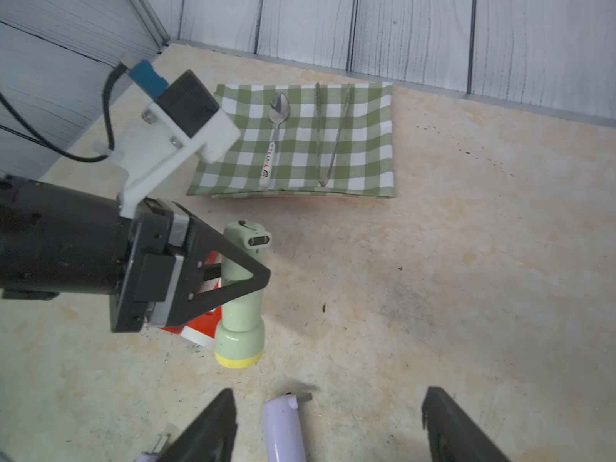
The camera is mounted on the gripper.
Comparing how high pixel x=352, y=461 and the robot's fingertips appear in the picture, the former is lower.
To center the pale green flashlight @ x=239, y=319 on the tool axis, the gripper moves 80 millimetres to the left and 61 millimetres down.
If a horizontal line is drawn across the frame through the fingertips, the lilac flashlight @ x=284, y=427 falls below it.
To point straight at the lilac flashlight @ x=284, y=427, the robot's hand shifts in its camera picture down.
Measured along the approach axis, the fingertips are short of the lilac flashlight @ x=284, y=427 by 90 millimetres.
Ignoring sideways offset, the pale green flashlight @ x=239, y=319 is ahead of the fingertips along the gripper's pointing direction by 106 millimetres.
